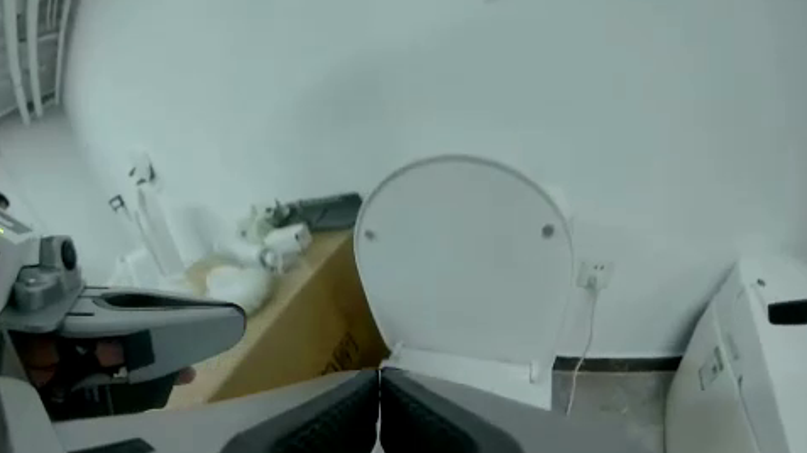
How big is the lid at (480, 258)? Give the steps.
Actual span ≈ 36.0 cm
Opposite edges: (356, 243), (569, 270)
Apparent span = √((569 − 356)² + (270 − 243)²) = 215 px
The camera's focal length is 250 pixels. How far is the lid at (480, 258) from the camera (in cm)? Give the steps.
Depth = focal length × actual span ÷ apparent span = 250 × 36.0 ÷ 215 = 41.9 cm
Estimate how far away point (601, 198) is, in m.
0.467
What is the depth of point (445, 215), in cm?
37.9
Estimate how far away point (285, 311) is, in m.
0.447
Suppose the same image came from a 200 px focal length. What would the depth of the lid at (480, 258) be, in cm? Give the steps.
Depth = focal length × actual span ÷ apparent span = 200 × 36.0 ÷ 215 = 33.5 cm
